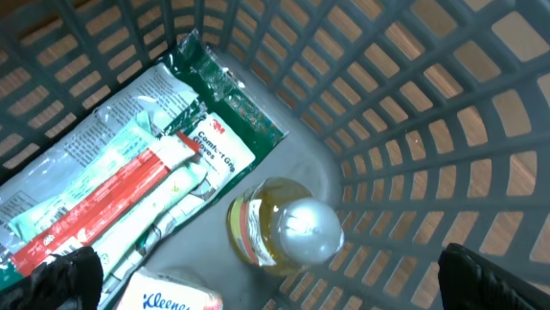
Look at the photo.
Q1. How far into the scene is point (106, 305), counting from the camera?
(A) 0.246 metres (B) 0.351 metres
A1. (A)

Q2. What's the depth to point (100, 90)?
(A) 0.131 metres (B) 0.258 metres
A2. (B)

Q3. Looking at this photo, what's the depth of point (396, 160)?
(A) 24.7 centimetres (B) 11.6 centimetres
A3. (A)

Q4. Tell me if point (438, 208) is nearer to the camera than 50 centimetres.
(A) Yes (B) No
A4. (A)

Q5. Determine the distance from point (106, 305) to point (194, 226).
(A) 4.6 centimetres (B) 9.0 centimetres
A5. (B)

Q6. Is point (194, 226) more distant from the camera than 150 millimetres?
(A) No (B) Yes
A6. (B)

